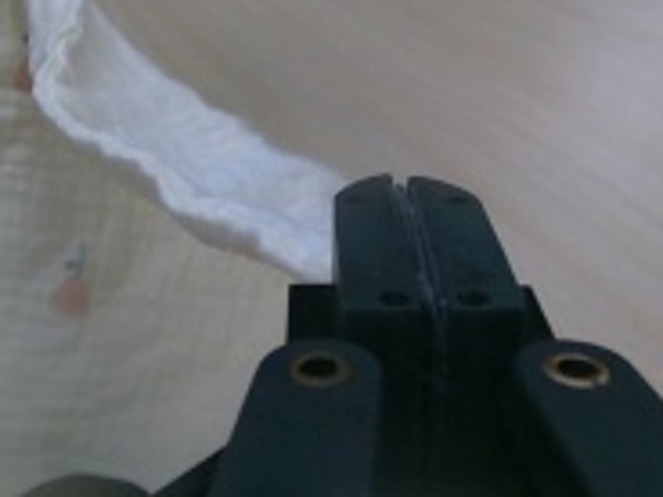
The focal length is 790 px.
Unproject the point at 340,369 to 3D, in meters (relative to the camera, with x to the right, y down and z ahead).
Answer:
(0.001, 0.011, 0.071)

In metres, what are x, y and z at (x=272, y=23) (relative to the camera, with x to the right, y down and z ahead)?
(-0.039, -0.150, 0.510)

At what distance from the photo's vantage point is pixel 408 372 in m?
0.08

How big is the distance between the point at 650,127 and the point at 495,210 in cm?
10.5

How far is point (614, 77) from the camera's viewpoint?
43.4 centimetres

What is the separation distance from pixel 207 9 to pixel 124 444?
34.0cm

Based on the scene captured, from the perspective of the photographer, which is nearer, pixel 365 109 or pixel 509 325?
pixel 509 325

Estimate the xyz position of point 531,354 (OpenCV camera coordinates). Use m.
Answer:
(0.018, 0.010, 0.073)

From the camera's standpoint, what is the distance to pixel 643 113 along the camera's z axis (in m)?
0.41

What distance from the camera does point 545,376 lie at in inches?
2.73

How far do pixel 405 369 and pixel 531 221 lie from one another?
291 mm

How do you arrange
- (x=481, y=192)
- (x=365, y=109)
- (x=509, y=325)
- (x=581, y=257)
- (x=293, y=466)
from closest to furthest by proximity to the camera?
(x=293, y=466) < (x=509, y=325) < (x=581, y=257) < (x=481, y=192) < (x=365, y=109)

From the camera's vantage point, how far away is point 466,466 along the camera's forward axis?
8.1 centimetres

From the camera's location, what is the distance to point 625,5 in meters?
0.49

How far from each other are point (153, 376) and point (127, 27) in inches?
12.03

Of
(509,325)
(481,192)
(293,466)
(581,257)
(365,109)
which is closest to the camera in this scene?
(293,466)

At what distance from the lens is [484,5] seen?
50.3 cm

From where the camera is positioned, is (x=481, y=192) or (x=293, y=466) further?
(x=481, y=192)

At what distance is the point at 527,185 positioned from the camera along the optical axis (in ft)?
1.23

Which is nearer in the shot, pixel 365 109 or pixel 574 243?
pixel 574 243

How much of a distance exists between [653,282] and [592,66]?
0.17 m

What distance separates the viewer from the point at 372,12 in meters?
0.51

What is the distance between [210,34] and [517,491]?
47.2cm
